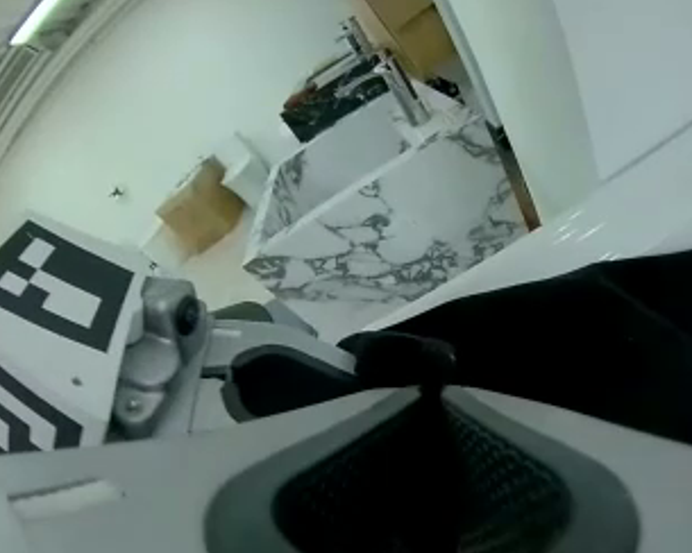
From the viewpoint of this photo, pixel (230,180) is 352 centimetres away.
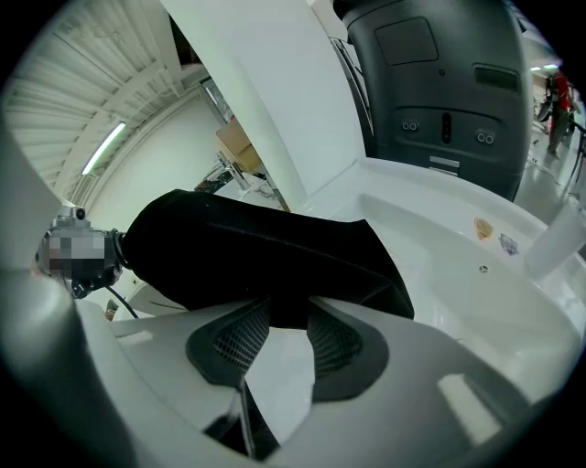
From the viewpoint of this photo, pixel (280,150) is 28 centimetres away.
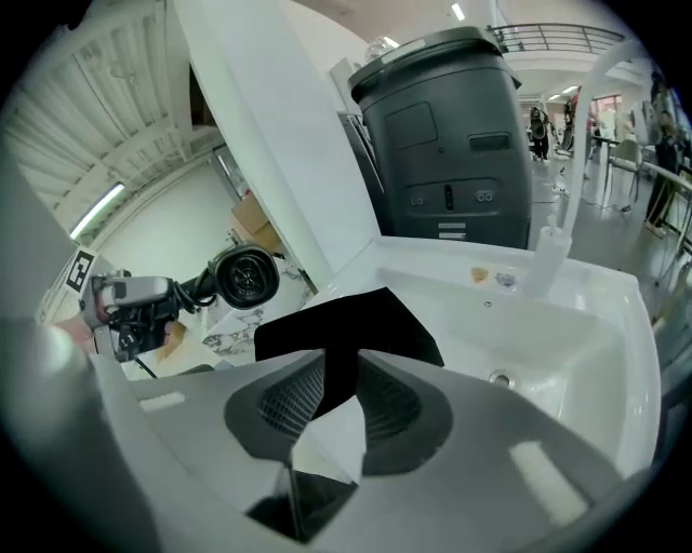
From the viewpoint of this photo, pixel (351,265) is 48 centimetres away.
